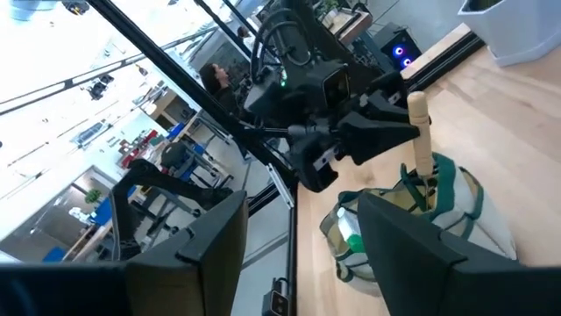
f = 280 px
**Question:** How far forward, along the gripper's axis, is the green spray bottle near [351, 241] from the tips of the jaws (centimeters)?
**Answer:** 15.5 centimeters

**Question:** side-to-side offset of the green spray bottle near [351, 241] from fingertips
[centimeters]
**Answer:** 6.6 centimeters right

**Question:** In the wrist cam, what up/down offset separates the end effector's pointing axis from the green spray bottle near [351, 241] (centimeters)?
**Answer:** 13.5 centimeters down

